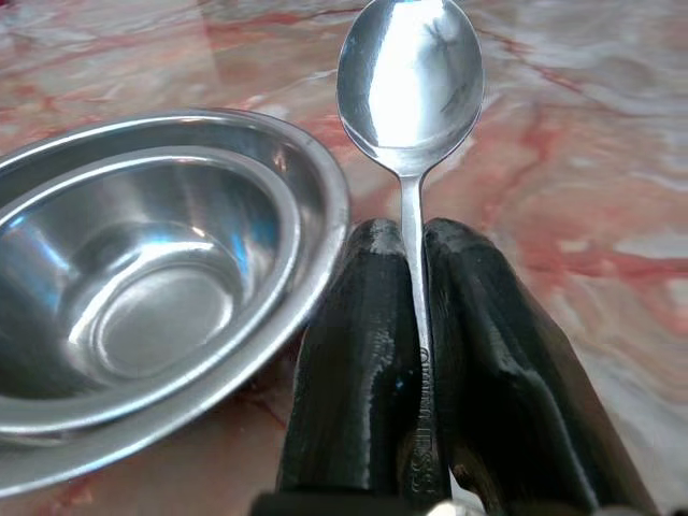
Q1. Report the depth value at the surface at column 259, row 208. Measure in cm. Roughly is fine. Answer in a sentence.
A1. The camera is separated from the surface at column 259, row 208 by 15 centimeters.

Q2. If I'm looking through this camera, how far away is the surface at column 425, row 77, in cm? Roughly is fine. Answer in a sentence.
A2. In camera coordinates, the surface at column 425, row 77 has a depth of 12 centimeters.

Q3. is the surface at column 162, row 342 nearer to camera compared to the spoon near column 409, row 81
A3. No.

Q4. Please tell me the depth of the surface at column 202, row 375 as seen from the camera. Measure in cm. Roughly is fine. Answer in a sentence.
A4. The surface at column 202, row 375 is at a depth of 10 centimeters.

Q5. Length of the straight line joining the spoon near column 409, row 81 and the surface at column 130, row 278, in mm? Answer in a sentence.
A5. The spoon near column 409, row 81 and the surface at column 130, row 278 are 121 millimeters apart.

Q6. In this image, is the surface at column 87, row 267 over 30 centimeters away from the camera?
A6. No.

